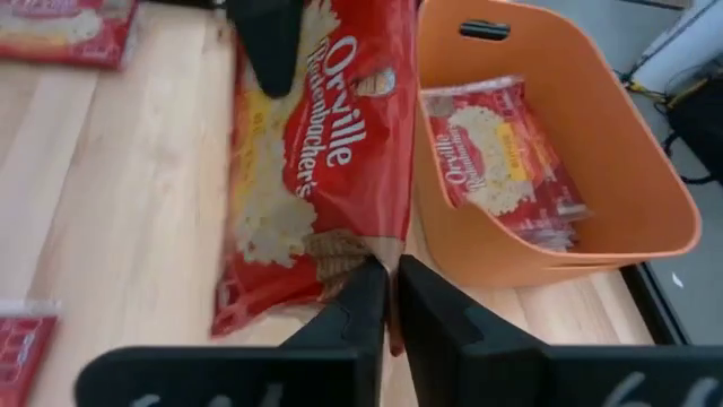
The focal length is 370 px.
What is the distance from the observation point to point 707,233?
1.713m

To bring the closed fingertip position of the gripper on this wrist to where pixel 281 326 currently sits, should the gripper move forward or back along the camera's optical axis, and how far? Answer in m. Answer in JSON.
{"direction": "forward", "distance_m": 0.173}

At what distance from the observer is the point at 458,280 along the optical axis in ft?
1.064

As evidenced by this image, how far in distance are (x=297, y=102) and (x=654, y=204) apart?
1.017ft

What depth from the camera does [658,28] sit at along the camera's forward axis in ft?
9.019

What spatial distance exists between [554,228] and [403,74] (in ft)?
0.795

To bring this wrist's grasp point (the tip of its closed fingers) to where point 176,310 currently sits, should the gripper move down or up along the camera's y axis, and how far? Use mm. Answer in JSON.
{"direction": "down", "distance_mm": 59}

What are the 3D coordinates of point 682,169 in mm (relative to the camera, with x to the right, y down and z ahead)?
(1693, -192, 1889)

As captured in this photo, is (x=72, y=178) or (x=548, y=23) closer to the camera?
(x=72, y=178)

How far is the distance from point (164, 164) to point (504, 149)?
0.309 meters

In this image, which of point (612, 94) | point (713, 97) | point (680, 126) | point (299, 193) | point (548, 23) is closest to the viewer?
point (299, 193)

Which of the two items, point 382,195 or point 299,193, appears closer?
point 382,195

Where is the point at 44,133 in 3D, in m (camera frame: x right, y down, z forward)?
(-0.274, -0.063, 0.316)

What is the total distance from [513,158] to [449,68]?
5.71 inches

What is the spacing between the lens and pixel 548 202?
31.4cm

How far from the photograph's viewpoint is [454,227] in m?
0.277

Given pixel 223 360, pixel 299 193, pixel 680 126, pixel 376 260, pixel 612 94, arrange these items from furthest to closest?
pixel 680 126, pixel 612 94, pixel 299 193, pixel 376 260, pixel 223 360

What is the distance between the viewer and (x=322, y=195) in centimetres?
11.7

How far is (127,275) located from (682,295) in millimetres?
1977

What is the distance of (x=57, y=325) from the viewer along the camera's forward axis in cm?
24.8

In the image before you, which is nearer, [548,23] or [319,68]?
[319,68]

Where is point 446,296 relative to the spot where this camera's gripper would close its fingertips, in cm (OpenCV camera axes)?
(0.8, 0.1, -3.2)

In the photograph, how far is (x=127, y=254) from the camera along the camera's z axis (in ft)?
0.922

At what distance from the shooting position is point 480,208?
0.770 feet

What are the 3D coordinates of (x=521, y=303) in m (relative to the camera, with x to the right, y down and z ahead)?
(0.150, 0.090, 0.337)

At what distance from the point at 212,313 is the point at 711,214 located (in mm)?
2389

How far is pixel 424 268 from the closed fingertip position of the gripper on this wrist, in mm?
16
